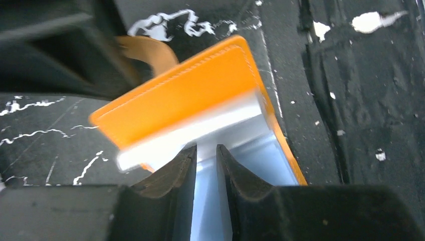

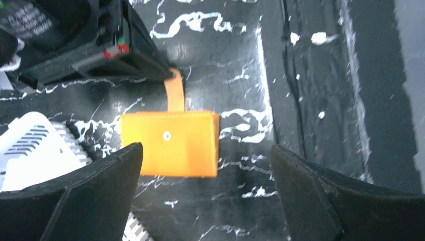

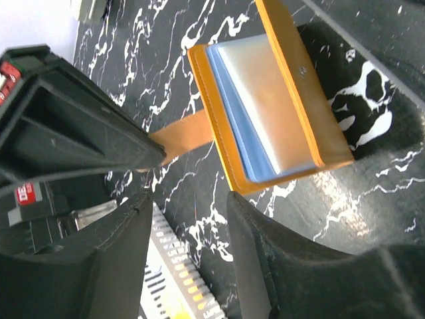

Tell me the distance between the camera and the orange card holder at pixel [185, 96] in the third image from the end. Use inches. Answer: about 5.1in
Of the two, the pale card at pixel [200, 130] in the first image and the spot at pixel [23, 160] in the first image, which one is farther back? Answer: the spot at pixel [23, 160] in the first image
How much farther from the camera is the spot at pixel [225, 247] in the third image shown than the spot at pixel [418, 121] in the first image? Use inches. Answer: 6.0in
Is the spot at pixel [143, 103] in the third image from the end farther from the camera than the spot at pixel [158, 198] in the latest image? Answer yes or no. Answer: no
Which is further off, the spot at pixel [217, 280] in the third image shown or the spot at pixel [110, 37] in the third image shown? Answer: the spot at pixel [110, 37] in the third image shown
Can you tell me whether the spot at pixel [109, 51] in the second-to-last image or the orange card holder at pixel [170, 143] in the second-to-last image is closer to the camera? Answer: the spot at pixel [109, 51] in the second-to-last image
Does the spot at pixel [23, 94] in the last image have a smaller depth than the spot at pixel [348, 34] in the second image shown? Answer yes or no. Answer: yes
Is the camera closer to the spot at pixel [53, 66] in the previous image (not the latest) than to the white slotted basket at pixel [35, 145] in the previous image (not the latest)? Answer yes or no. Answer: yes
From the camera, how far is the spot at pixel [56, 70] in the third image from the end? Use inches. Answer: about 3.8in
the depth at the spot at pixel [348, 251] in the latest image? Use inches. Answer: about 7.8in
